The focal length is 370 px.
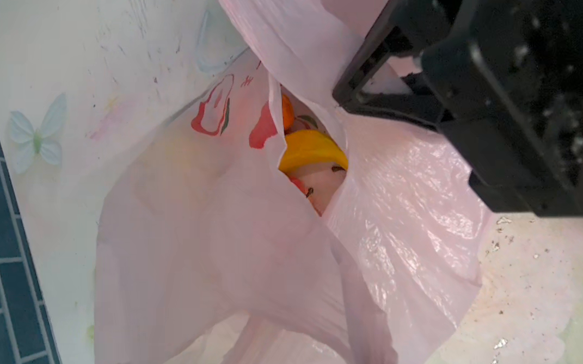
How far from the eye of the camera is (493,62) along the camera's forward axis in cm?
8.0

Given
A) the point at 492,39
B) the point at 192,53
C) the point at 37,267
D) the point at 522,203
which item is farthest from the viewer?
the point at 37,267

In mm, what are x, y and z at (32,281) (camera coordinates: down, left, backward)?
(131, 366, -518)

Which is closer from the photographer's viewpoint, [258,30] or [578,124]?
[578,124]

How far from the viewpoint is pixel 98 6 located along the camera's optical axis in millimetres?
472

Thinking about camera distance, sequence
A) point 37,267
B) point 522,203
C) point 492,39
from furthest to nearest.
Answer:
point 37,267 > point 522,203 > point 492,39

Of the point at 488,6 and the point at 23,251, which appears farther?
the point at 23,251

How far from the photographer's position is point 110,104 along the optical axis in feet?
1.48

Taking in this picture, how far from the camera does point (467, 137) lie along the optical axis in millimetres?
95

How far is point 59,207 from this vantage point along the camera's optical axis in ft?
1.52

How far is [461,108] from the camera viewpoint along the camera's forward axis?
92mm

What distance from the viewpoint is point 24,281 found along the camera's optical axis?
1.668 ft

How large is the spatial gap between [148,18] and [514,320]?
483mm

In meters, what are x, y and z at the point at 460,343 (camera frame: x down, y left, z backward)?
(0.126, -0.141, -0.307)

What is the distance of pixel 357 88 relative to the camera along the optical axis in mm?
159

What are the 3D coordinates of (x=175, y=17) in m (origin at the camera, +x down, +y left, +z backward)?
(-0.182, 0.138, -0.432)

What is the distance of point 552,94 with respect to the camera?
3.36 inches

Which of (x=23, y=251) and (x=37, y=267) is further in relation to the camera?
(x=23, y=251)

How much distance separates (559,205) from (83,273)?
479mm

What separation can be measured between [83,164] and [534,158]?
0.49m

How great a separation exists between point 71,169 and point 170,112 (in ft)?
0.51

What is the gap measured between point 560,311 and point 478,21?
29.8 centimetres

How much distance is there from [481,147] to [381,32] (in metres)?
0.05
